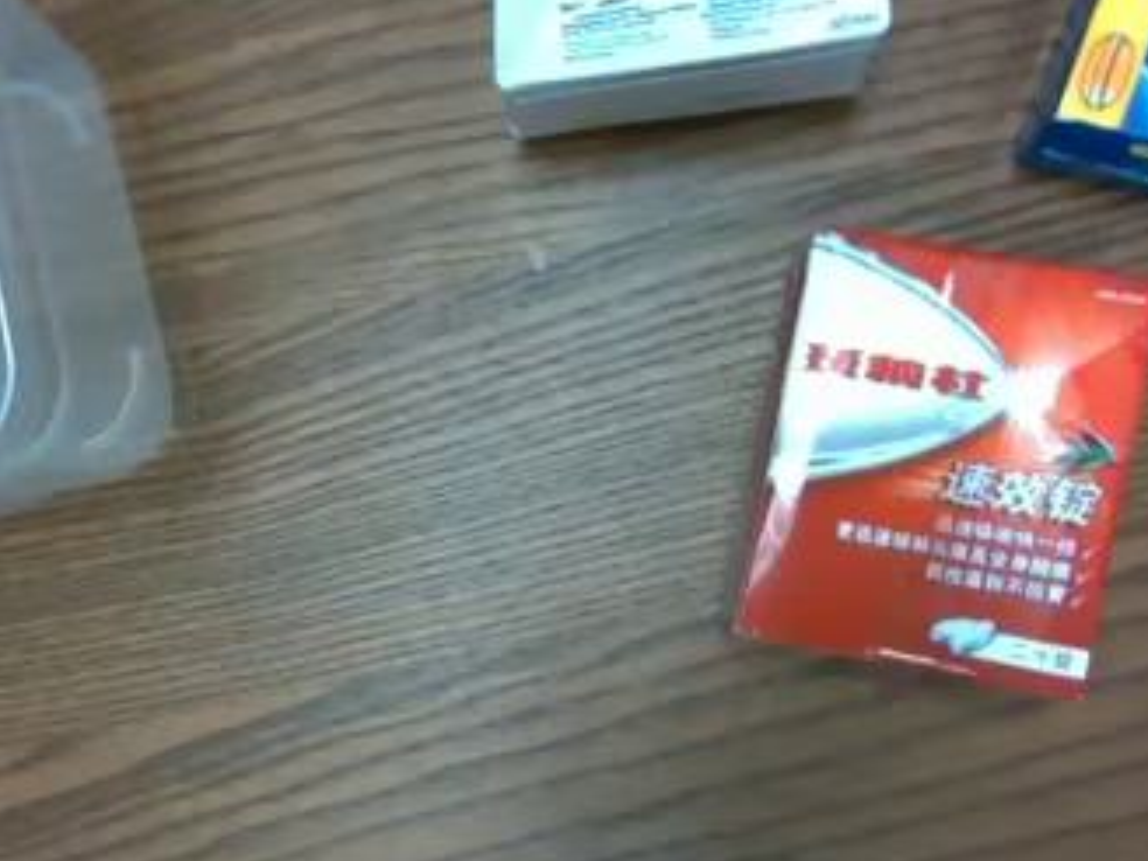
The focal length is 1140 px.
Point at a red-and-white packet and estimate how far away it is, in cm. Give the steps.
Pixel: (971, 355)
Edge pixels: (907, 663), (986, 258)
Size in pixels = √((986 − 907)² + (663 − 258)²) = 413 px
Actual size ≈ 8.5 cm
Depth = focal length × actual size ÷ size in pixels = 1140 × 8.5 ÷ 413 = 23.5 cm
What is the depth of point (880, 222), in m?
0.262
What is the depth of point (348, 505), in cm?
28.5
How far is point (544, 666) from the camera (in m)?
0.277
